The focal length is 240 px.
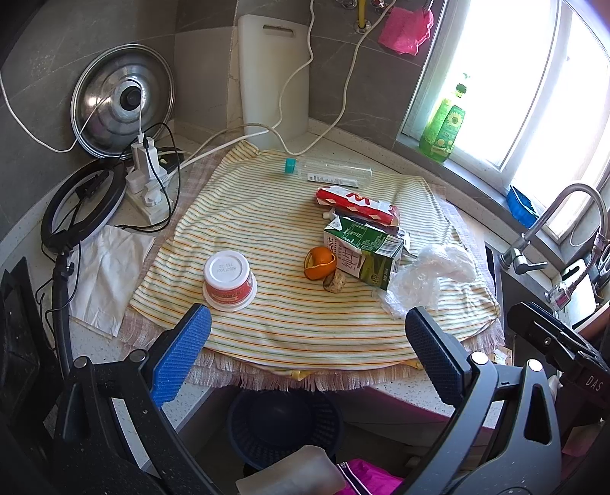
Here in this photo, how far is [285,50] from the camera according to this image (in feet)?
1.477

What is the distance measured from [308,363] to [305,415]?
478 mm

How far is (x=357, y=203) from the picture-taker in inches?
15.21

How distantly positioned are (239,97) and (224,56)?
0.365 feet

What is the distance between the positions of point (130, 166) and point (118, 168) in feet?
0.319

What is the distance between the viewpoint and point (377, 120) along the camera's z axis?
0.598 meters

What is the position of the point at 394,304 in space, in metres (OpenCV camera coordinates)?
(0.120, 0.087, 0.298)

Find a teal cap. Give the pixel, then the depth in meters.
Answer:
(290, 165), 0.470 meters

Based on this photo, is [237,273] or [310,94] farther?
[310,94]

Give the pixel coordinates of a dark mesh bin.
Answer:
[284,427]

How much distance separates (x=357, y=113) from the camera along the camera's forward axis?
0.613 meters

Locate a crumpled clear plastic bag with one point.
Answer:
[423, 278]

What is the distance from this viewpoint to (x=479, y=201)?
1.853ft

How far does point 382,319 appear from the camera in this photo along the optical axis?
0.975ft

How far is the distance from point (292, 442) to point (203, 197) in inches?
27.56

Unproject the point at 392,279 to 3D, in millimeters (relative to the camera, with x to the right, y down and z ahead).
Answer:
(122, 55, 317)

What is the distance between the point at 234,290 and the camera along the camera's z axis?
0.844 ft

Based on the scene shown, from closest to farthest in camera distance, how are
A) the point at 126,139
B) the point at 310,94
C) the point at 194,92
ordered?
1. the point at 126,139
2. the point at 194,92
3. the point at 310,94

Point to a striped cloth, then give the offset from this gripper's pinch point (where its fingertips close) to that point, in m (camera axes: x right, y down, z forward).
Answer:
(267, 213), offset (-0.068, -0.083, 0.281)

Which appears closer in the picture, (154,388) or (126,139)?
(154,388)

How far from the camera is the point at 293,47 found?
0.467 m
